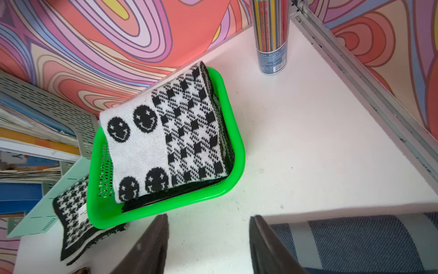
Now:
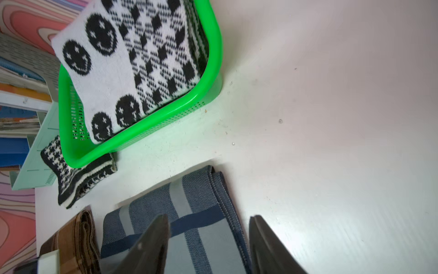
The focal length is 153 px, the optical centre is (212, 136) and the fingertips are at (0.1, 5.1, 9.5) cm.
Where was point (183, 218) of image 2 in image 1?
out of view
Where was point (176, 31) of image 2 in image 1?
[210, 136]
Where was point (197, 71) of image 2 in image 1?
[225, 169]
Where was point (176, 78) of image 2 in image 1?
[207, 168]
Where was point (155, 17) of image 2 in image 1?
[193, 121]
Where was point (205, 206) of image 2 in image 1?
out of view
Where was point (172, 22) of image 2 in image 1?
[207, 129]
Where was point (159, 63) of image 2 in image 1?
[193, 154]
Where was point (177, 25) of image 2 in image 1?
[211, 133]
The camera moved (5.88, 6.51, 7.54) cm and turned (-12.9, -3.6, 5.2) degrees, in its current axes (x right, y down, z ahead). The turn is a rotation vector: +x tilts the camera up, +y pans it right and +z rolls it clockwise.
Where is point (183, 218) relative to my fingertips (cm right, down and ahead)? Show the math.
In image 1: out of view, so can't triangulate
Depth: about 26.1 cm
Right of the camera: about -5.0 cm
Down from the camera: about 13.0 cm
Offset = (right, down, depth) - fingertips = (-5.0, 13.0, 26.1) - (0.1, 5.1, 9.5) = (-5.1, 7.9, 16.6) cm
Between the fingers? no
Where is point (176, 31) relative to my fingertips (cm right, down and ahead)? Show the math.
In image 1: (210, 136)
Lens distortion: small, but non-square pixels can throw off triangulation
Depth: about 20.2 cm
Right of the camera: about -4.8 cm
Down from the camera: about -13.0 cm
Offset = (right, down, depth) - fingertips = (-4.8, -13.0, 20.2) - (0.1, 5.1, 9.5) = (-4.9, -18.1, 10.7) cm
Between the fingers? no
